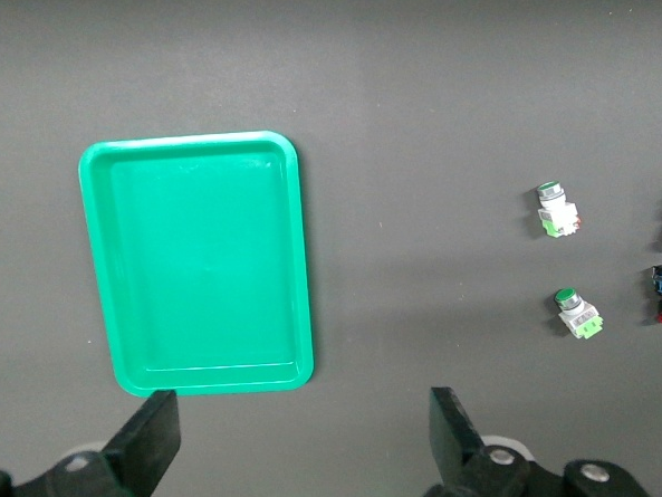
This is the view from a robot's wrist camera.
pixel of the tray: [195, 259]
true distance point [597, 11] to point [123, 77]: 566 mm
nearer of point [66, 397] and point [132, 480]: Point [132, 480]
